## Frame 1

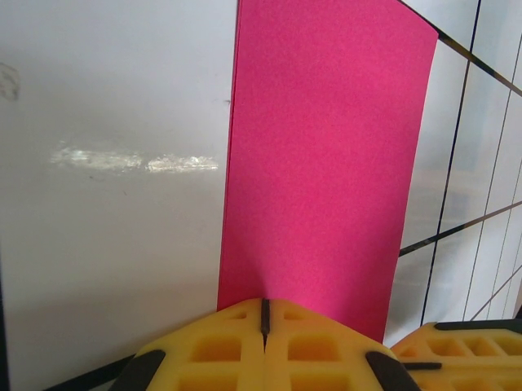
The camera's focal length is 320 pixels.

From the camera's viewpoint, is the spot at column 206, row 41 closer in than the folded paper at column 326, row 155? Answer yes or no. yes
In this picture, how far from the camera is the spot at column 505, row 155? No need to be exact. roughly 26 centimetres
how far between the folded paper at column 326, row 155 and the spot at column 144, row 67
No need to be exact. roughly 6 centimetres
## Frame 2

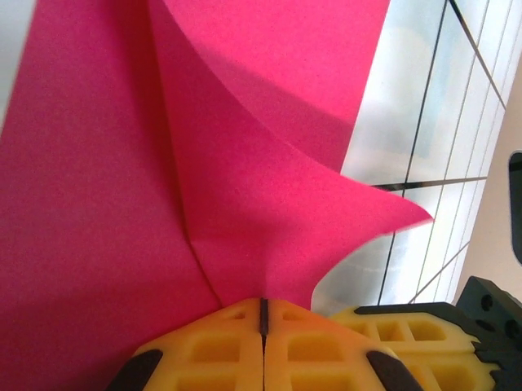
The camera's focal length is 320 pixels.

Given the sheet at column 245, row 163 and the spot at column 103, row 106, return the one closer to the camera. the spot at column 103, row 106
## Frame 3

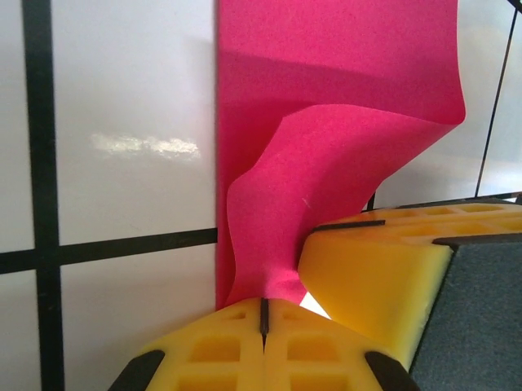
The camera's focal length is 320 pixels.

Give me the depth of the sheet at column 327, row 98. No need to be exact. roughly 9 centimetres
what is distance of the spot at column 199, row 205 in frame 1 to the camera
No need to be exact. roughly 7 centimetres
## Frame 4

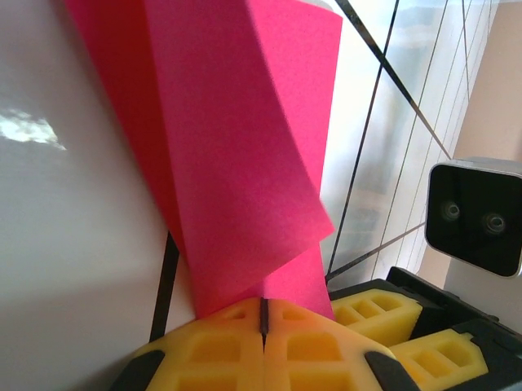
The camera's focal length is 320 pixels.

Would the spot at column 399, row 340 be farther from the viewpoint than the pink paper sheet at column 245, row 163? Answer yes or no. yes
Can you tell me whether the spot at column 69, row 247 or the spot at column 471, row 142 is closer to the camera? the spot at column 69, row 247
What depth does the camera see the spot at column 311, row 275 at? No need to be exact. roughly 11 centimetres
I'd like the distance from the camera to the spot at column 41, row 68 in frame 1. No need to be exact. roughly 5 centimetres
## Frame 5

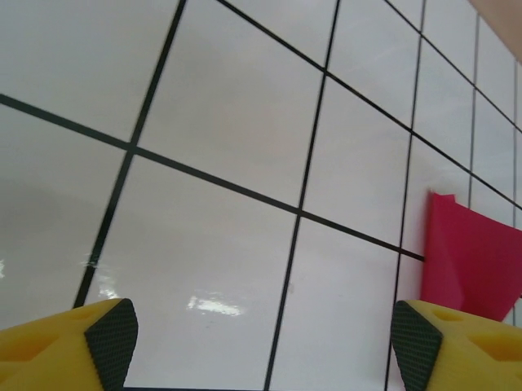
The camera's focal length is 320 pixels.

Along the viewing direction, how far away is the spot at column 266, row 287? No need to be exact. roughly 18 centimetres
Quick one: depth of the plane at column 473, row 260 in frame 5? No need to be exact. roughly 28 centimetres
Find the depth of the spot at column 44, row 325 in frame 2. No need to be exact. roughly 5 centimetres
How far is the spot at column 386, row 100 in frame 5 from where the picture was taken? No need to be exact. roughly 25 centimetres
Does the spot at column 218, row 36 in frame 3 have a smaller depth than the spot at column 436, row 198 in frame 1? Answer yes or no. yes
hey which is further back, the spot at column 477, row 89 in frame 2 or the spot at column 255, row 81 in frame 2 the spot at column 477, row 89 in frame 2
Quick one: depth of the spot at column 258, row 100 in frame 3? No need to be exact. roughly 8 centimetres
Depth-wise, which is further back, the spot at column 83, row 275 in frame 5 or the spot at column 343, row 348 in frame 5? the spot at column 343, row 348 in frame 5
